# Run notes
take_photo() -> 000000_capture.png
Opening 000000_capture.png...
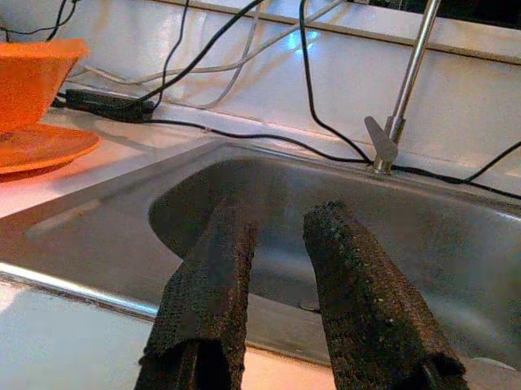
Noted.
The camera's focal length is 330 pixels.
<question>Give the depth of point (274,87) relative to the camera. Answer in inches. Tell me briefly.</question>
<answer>Point (274,87) sits about 21.3 in away.</answer>
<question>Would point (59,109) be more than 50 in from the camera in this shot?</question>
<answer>No</answer>
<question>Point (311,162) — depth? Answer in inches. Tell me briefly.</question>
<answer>About 19.2 in from the camera.</answer>
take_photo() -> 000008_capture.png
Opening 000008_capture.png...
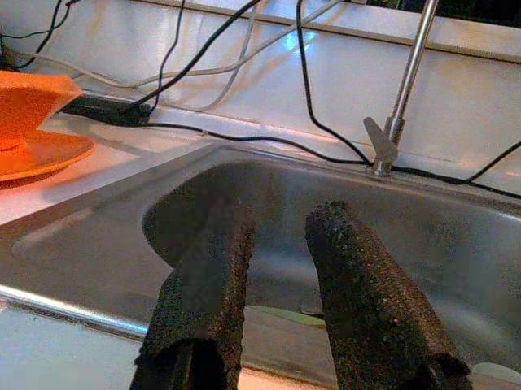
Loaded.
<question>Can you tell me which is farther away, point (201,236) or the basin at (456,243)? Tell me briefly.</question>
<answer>It's the basin at (456,243).</answer>
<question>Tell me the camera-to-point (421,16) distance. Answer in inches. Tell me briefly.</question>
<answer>Its depth is about 17.0 in.</answer>
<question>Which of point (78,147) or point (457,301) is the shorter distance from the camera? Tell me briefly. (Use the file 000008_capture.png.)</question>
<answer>Point (78,147) is closer.</answer>
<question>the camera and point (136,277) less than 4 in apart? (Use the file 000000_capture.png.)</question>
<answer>No</answer>
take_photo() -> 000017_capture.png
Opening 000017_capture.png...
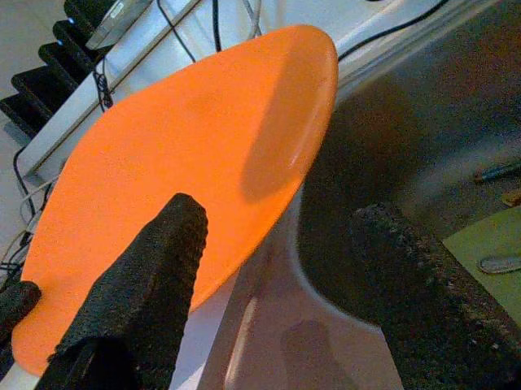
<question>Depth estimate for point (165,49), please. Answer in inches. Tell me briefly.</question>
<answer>The camera is 19.6 in from point (165,49).</answer>
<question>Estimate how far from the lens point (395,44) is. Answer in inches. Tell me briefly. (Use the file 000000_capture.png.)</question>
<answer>Depth: 19.3 in.</answer>
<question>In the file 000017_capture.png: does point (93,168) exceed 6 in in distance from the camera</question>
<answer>Yes</answer>
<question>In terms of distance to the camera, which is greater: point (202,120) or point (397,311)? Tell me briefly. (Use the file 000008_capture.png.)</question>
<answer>Point (202,120), it's more distant.</answer>
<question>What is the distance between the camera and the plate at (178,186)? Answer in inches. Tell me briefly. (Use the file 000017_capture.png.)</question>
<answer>Roughly 7.8 in from the viewpoint.</answer>
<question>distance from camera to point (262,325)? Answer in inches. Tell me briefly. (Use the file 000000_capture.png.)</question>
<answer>Around 5.0 in.</answer>
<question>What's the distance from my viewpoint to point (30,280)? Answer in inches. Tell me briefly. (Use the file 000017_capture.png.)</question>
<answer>Point (30,280) sits about 7.5 in away.</answer>
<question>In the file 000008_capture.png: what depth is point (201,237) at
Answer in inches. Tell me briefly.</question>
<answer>3.2 in, roughly.</answer>
